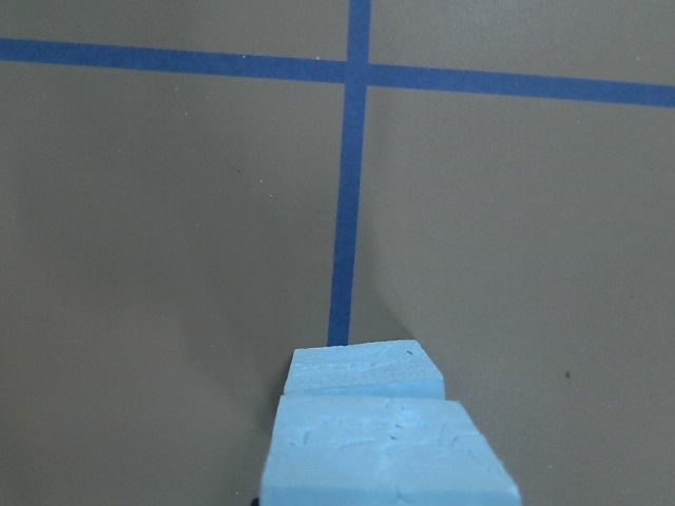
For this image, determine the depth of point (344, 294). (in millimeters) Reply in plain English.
Point (344, 294) has a depth from the camera of 230 millimeters.
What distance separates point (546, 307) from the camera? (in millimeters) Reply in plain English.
The distance from the camera to point (546, 307) comes out to 233 millimeters.
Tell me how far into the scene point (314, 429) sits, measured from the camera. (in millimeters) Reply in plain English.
The picture puts point (314, 429) at a depth of 138 millimeters.
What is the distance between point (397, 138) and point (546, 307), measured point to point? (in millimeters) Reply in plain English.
Point (397, 138) and point (546, 307) are 107 millimeters apart.
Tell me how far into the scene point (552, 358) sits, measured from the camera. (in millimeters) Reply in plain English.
Point (552, 358) sits 235 millimeters from the camera.
